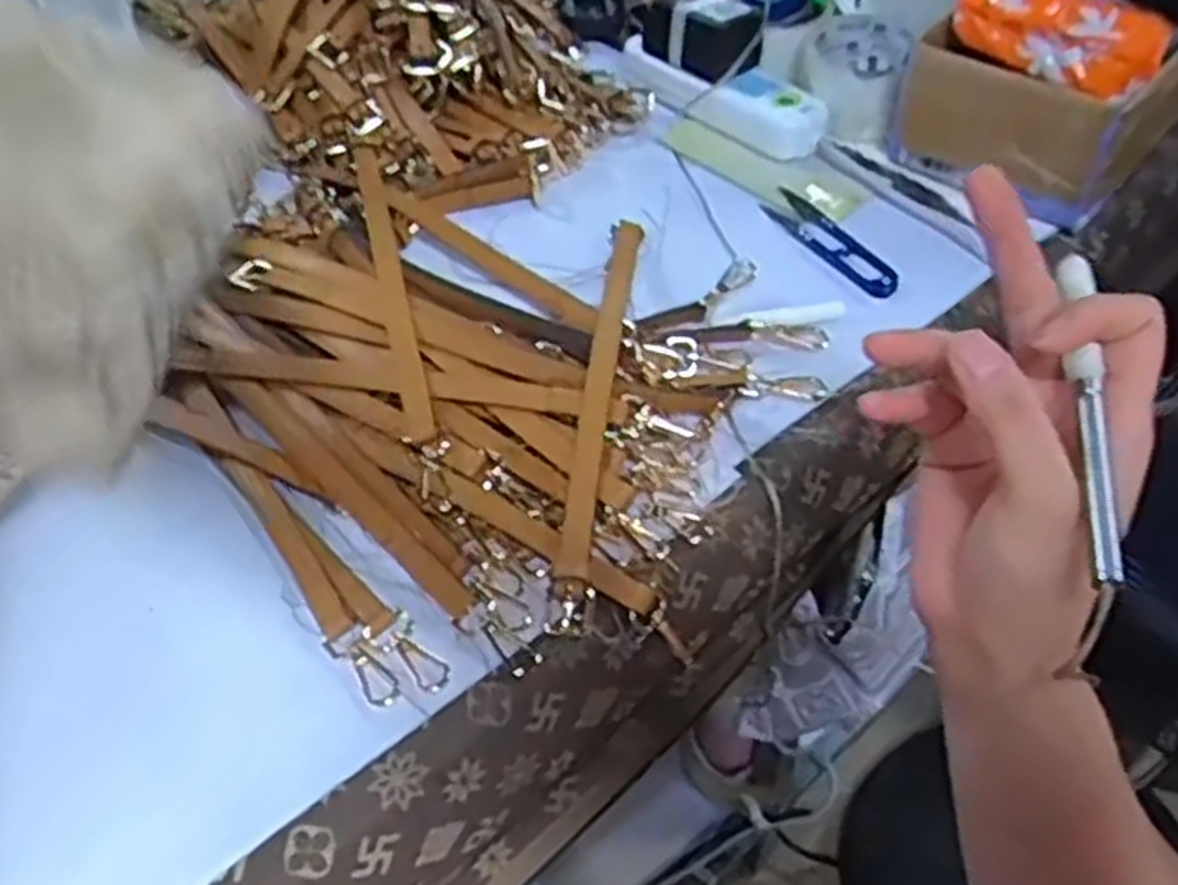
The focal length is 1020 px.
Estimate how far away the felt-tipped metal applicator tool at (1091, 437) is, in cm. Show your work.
Opposite edges: (1073, 254), (1104, 585)
Real span parallel to the image plane ~ 10.4 cm
Apparent span = sqrt((1104 - 1073)**2 + (585 - 254)**2) = 332 px
Distance = focal length * real span / apparent span = 1020 * 10.4 / 332 = 32.0 cm
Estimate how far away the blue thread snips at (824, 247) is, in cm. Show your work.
Opposite edges: (779, 190), (898, 285)
Real span parallel to the image plane ~ 9.7 cm
Apparent span = sqrt((898 - 779)**2 + (285 - 190)**2) = 152 px
Distance = focal length * real span / apparent span = 1020 * 9.7 / 152 = 65.1 cm
